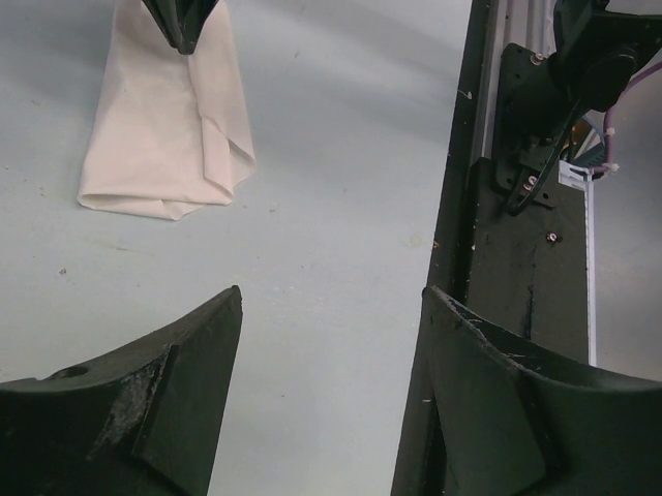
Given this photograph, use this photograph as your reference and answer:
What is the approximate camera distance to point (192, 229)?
292mm

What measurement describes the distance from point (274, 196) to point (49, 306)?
0.17m

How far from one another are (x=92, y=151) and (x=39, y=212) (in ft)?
0.18

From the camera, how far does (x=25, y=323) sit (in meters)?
0.24

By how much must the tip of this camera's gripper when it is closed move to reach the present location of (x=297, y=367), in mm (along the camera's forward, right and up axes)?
(130, -24, -63)

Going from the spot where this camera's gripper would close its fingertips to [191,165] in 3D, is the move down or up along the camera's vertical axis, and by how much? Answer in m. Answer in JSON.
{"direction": "up", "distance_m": 0.082}

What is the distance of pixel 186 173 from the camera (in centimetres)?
30.2

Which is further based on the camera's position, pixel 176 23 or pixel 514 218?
pixel 514 218

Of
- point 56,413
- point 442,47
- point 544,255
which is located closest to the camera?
point 56,413

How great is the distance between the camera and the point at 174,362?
0.294 ft

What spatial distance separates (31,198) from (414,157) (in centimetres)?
29.9

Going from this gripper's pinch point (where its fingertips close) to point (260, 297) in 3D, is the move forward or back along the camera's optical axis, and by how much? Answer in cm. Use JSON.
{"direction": "forward", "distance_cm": 13.9}

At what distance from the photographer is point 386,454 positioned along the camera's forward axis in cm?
27.5

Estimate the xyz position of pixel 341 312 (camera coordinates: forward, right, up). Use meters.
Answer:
(0.301, 0.005, -0.046)

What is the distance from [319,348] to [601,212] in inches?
12.79

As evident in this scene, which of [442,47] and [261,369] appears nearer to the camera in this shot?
[261,369]

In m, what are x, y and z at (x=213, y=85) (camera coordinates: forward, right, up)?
(0.338, -0.102, 0.140)

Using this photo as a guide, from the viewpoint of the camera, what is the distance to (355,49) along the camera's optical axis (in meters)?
0.40

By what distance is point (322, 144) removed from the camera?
348 mm

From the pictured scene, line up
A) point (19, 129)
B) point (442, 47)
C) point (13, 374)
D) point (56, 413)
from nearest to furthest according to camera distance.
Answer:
point (56, 413), point (13, 374), point (19, 129), point (442, 47)

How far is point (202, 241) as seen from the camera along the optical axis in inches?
11.47

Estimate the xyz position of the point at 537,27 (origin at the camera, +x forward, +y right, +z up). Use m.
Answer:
(0.491, 0.249, 0.275)

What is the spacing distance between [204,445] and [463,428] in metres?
0.07

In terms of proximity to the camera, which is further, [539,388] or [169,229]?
[169,229]

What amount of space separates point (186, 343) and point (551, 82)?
38.4 centimetres

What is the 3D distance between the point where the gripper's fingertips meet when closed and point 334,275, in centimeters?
16.1

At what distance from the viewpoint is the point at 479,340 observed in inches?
3.74
